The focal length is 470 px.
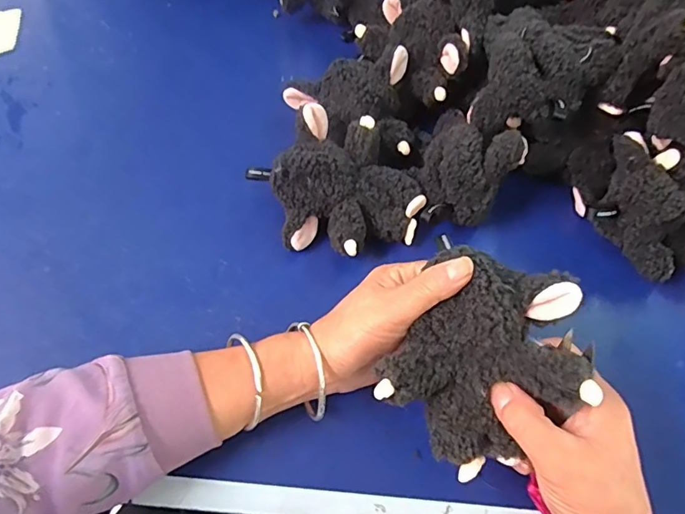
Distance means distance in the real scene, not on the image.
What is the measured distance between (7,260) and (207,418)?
0.265 metres

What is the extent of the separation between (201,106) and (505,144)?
0.328 m

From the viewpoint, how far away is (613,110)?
41.3 cm

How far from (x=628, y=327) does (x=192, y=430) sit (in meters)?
0.348

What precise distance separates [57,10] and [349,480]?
657 mm

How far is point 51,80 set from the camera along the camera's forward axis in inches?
21.15

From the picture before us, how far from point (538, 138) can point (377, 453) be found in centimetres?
31.4

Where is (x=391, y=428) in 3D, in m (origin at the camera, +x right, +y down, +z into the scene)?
(0.036, 0.125, 0.343)

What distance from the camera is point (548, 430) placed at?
260mm

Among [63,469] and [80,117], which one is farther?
[80,117]

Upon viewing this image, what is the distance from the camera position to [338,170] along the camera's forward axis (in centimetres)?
40.1

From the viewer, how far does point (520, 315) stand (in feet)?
0.953

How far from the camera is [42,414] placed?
280 mm

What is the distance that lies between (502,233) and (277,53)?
34.7 centimetres

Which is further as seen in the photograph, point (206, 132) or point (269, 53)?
point (269, 53)

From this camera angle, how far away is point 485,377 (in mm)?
284

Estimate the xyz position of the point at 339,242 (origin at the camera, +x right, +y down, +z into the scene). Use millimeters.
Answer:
(-2, -12, 398)

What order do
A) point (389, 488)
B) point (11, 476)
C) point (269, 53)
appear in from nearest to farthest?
point (11, 476), point (389, 488), point (269, 53)

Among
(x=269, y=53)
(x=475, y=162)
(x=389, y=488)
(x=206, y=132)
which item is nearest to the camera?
(x=389, y=488)

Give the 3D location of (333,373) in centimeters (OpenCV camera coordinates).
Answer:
(-0.6, 7.6, 31.1)

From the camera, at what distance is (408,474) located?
33.1cm

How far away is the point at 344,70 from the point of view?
0.446m

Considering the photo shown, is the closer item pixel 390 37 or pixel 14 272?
pixel 14 272
